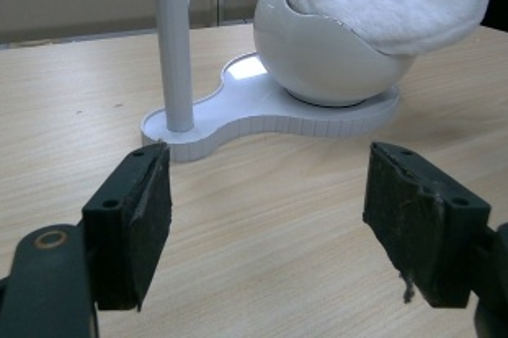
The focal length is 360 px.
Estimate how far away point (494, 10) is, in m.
1.099
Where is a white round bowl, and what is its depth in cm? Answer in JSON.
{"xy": [317, 57], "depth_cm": 25.1}
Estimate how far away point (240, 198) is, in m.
0.217
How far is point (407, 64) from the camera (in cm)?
26.1
